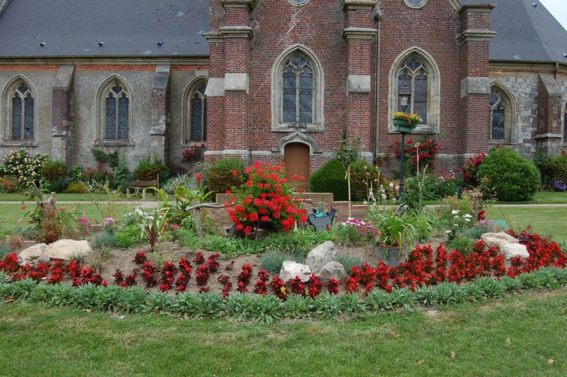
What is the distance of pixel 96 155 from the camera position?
20.9m

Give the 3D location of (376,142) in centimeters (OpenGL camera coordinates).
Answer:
(356, 176, -1744)

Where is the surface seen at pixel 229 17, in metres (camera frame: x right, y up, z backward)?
(-1.88, 5.96, -15.88)

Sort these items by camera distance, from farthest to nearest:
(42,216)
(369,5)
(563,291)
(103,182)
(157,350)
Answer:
(103,182) → (369,5) → (42,216) → (563,291) → (157,350)

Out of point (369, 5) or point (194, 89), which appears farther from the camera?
point (194, 89)

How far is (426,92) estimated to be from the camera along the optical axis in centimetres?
1772

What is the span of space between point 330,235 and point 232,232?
5.09ft

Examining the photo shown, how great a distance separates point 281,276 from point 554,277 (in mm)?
3377

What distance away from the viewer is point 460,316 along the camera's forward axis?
4.60m

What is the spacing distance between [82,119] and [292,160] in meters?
10.9

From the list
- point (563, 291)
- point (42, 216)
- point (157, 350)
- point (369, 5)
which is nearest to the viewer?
point (157, 350)

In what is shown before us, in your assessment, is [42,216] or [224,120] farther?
[224,120]

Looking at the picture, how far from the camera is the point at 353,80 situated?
16.0 meters

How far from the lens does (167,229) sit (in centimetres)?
762

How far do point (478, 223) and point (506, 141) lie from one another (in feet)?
46.8

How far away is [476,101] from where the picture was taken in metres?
16.7

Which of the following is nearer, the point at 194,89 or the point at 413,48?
the point at 413,48

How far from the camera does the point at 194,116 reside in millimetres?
21578

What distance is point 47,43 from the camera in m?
21.5

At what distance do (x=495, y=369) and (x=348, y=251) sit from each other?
3.20 metres

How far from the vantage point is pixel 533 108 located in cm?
2053

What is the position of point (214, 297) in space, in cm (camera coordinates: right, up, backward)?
(-71, -112, -468)

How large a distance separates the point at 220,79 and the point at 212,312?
1329cm
